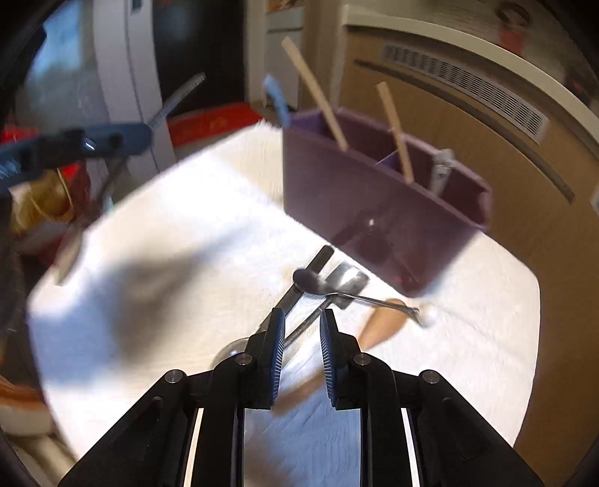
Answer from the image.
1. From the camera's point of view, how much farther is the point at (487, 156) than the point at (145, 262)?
~21.0 cm
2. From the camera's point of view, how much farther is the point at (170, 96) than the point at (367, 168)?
~137.7 cm
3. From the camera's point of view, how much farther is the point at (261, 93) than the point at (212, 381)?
~176.9 cm
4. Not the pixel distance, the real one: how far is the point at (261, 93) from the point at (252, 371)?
~241.9 cm
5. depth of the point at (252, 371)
~8.1 cm
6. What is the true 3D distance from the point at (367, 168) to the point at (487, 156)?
~57.2 cm
